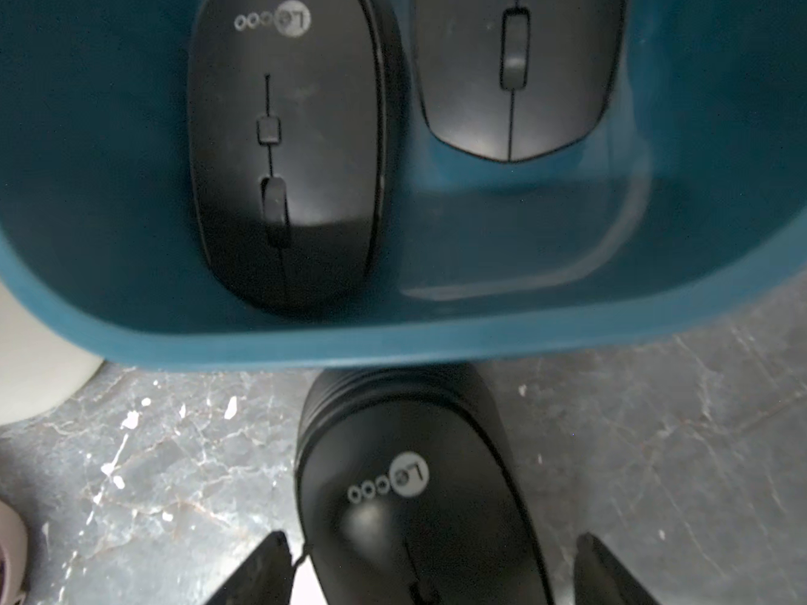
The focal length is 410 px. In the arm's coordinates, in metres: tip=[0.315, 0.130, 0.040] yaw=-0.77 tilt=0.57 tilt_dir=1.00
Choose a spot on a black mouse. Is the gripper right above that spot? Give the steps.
Black mouse: pixel (411, 490)
Going straight down, the gripper lands at: (440, 552)
Error right in the image ~ -0.005 m
Error up in the image ~ 0.014 m
Image right, in the arm's axes = (cos(yaw), sin(yaw)) = (cos(-0.77), sin(-0.77)) = (0.718, -0.696)
Image up, in the arm's axes = (-sin(yaw), cos(yaw)) = (0.696, 0.718)
Move = error right * image right + error up * image up = -0.005 * (0.718, -0.696) + 0.014 * (0.696, 0.718) = (0.006, 0.014) m
Target = tip + move = (0.315, 0.130) + (0.006, 0.014) = (0.321, 0.144) m
Distance to move = sqrt(0.006**2 + 0.014**2) = 0.015 m
Lined up (within 0.02 m)? 0.015 < 0.02, so yes
